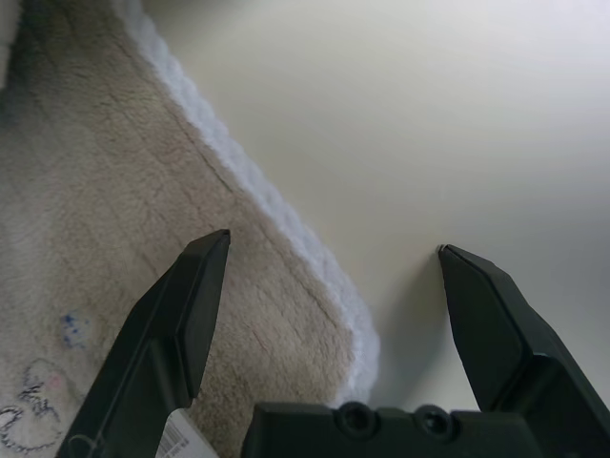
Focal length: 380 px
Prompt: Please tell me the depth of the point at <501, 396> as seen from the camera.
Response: Roughly 9 cm.

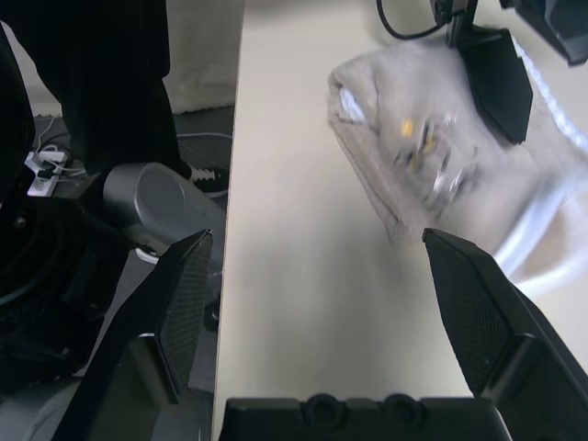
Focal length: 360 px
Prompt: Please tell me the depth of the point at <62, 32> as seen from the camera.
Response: Roughly 52 cm.

